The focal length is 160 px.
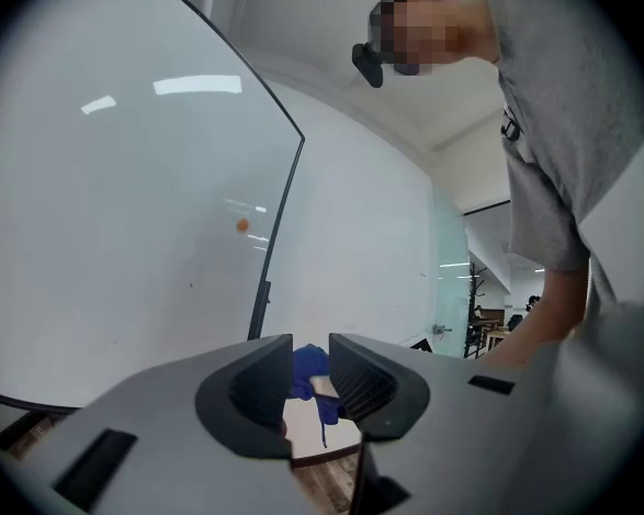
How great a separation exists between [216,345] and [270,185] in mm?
465

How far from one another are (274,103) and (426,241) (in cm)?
144.1

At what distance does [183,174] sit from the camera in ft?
0.795

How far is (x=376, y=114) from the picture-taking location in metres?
1.523

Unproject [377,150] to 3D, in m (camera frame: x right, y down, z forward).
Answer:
(0.472, -0.882, 1.196)

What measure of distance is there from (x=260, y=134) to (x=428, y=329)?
1.685m

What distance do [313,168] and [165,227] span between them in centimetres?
85.7

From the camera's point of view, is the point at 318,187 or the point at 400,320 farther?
the point at 400,320

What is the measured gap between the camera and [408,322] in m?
1.116

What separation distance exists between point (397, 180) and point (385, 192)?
0.793 ft

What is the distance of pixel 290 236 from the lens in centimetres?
79.9

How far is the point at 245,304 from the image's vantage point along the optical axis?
16.43 inches

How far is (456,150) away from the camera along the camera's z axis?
1.923 meters

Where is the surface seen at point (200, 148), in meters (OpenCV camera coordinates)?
(-0.255, -0.229, 0.259)

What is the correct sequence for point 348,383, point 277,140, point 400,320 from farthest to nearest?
point 400,320
point 277,140
point 348,383

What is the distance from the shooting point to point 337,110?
1.096 meters

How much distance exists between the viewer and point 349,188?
99.9 centimetres

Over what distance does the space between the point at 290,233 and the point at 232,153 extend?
49.5cm

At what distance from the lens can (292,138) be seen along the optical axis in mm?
516

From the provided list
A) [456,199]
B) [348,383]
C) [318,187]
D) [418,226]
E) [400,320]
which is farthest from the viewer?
[456,199]

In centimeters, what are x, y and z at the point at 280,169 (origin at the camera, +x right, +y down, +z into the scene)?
(-13.4, -28.5, 48.7)

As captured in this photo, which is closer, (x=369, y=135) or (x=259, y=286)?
(x=259, y=286)

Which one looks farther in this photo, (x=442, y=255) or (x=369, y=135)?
(x=442, y=255)
